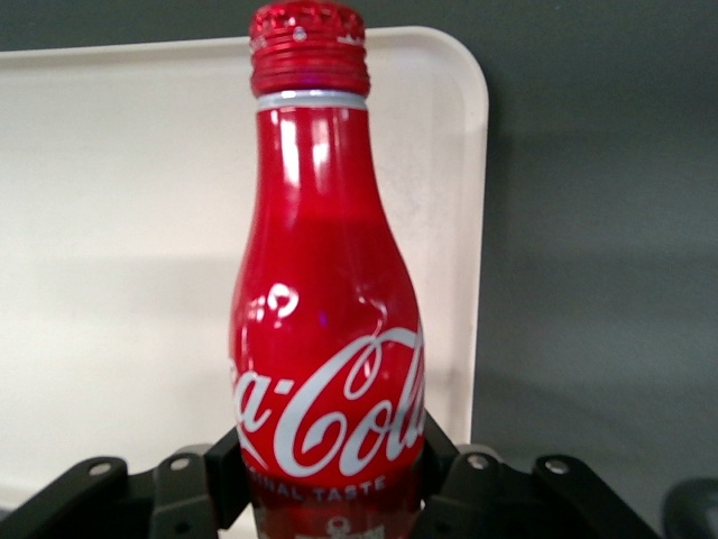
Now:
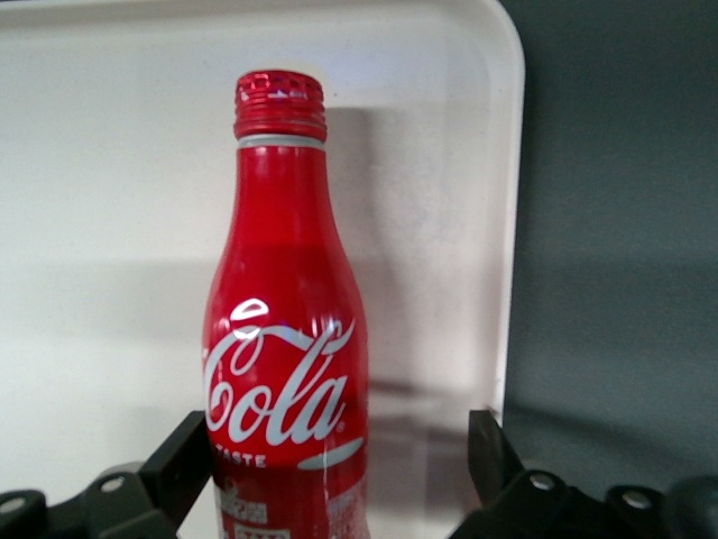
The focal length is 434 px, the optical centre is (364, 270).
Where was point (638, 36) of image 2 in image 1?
[573, 74]
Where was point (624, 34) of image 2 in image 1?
[563, 72]
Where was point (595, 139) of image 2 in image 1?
[542, 150]
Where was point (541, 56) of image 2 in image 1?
[503, 88]
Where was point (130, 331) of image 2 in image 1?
[190, 299]
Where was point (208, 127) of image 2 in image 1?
[250, 141]
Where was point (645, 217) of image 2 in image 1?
[580, 207]
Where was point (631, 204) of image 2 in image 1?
[569, 198]
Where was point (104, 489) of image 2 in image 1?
on the gripper
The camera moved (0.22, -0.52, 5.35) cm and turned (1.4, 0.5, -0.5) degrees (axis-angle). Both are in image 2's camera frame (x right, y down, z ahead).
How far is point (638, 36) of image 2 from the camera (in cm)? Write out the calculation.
Same point in image 1: (573, 74)
Lens distortion: small
Corrected for the turn = (573, 74) rotated by (-1.4, -0.5, 0.5) degrees = (568, 89)
Parallax in x = 568 - 638 = -70 px
Pixels from centre = 568 - 364 = 204 px
Depth = (focal length * move right - pixels from centre * move ahead) / parallax = (434 * 0.22 - 204 * 5.35) / (-70) = (95.48 - 1091.4) / (-70) = -995.92 / (-70) = 14.2 cm
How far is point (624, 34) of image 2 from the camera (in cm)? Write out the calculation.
Same point in image 1: (563, 72)
Lens distortion: small
Corrected for the turn = (563, 72) rotated by (-1.4, -0.5, 0.5) degrees = (558, 87)
Parallax in x = 558 - 624 = -66 px
Pixels from centre = 558 - 364 = 194 px
Depth = (focal length * move right - pixels from centre * move ahead) / parallax = (434 * 0.22 - 194 * 5.35) / (-66) = (95.48 - 1037.9) / (-66) = -942.42 / (-66) = 14.3 cm
